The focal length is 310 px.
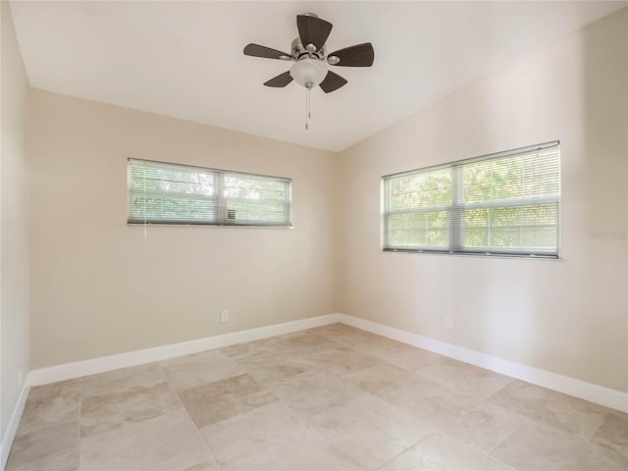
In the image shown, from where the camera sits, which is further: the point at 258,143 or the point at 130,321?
the point at 258,143

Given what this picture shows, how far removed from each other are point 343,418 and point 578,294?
2.09 m

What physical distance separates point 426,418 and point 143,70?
3.53 metres

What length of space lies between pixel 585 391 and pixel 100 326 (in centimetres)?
423

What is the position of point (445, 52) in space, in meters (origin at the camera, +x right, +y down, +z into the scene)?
(1.13, -1.57, 2.69)

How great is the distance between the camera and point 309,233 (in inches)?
178

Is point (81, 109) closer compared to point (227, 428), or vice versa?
point (227, 428)

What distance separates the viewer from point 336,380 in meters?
2.84

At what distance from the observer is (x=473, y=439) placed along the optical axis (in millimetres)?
1993

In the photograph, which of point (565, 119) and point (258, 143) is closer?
point (565, 119)

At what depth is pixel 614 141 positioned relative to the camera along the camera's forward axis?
2.35 metres

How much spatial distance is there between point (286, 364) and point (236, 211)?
1870 millimetres

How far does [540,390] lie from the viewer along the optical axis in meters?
2.63

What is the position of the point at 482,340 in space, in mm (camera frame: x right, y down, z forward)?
(1670, 1037, 3121)

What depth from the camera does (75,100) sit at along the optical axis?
292 centimetres

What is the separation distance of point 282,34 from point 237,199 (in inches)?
77.6

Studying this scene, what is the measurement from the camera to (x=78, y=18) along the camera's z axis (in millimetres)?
2139

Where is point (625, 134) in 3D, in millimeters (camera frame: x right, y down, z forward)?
(2275, -734, 2297)

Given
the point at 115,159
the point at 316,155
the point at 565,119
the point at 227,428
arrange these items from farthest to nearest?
the point at 316,155
the point at 115,159
the point at 565,119
the point at 227,428

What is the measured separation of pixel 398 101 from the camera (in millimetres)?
3445

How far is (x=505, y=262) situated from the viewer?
2.96m

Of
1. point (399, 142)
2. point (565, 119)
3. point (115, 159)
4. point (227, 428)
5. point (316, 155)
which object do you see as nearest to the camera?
point (227, 428)

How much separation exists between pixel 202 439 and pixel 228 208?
96.5 inches
